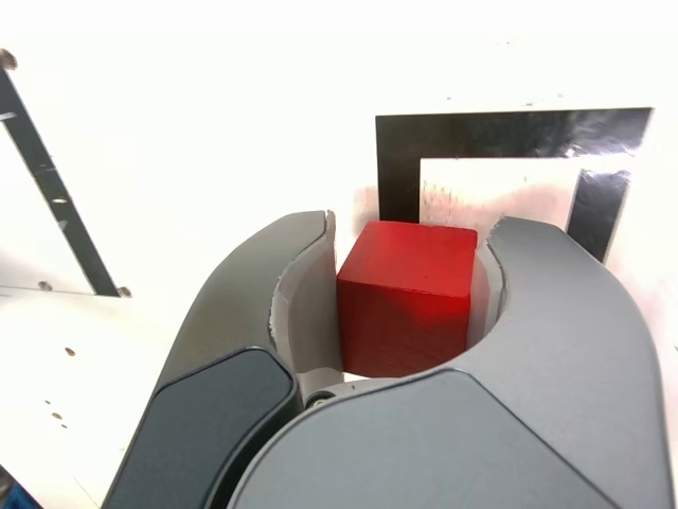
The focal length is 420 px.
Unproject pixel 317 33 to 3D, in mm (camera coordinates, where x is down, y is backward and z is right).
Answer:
(-82, -152, -7)

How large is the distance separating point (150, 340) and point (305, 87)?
0.208 meters

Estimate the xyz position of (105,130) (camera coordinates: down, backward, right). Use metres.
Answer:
(-0.060, -0.197, -0.111)

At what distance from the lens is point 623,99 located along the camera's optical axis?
0.465 ft

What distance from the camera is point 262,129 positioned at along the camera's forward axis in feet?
0.585

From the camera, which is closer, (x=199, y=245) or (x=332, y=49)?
(x=332, y=49)

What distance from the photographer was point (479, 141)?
16.0cm

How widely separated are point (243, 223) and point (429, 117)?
103 millimetres

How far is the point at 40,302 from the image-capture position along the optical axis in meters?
0.288

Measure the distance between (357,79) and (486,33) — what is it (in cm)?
4.7

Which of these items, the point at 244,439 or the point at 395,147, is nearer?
the point at 244,439

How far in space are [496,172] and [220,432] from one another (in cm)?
14.5

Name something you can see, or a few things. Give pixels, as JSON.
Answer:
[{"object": "red cube", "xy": [405, 296]}]

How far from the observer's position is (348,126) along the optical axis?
169 mm

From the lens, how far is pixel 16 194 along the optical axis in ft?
0.769

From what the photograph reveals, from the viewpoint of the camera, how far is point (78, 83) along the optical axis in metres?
0.186

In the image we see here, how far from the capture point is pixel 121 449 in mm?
394

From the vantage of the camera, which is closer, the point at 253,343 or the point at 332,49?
the point at 253,343
